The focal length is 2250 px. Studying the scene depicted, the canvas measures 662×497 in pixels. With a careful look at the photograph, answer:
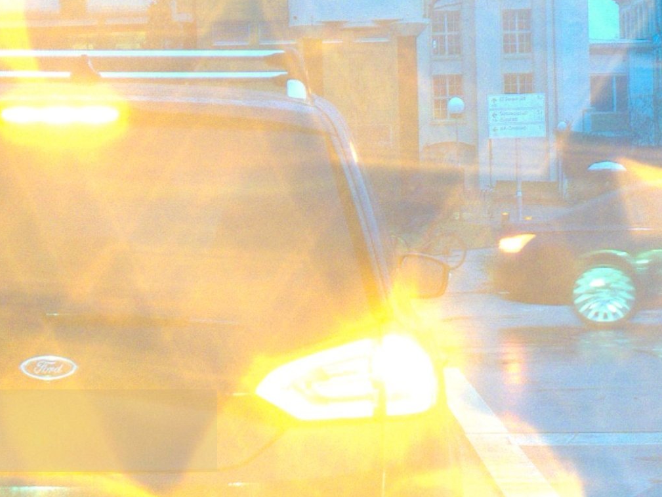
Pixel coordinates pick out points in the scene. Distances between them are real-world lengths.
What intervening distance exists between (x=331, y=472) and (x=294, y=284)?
402mm

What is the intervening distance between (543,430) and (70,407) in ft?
26.5

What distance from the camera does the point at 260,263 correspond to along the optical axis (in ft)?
15.8

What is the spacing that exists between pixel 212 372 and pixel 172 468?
22 cm

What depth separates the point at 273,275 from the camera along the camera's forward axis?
4.72m

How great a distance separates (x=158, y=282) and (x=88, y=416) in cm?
32

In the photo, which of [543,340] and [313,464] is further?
[543,340]

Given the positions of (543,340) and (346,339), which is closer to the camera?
(346,339)

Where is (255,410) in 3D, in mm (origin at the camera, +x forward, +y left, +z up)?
(4725, 158, -336)

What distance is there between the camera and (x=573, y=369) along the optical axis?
1266 centimetres

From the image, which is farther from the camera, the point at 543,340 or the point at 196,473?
the point at 543,340

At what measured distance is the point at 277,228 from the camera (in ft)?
15.8

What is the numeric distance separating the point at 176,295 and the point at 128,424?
289 mm

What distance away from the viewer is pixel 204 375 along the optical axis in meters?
4.72

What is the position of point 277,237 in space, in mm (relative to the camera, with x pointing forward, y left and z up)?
(4859, 114, 22)

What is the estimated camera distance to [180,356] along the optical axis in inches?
185

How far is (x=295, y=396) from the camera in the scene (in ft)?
15.8

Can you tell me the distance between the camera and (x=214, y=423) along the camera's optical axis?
474cm

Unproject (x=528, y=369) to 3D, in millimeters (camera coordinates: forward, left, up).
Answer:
(12651, -1109, -674)

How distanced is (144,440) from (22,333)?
0.34 metres

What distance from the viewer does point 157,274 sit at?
477cm
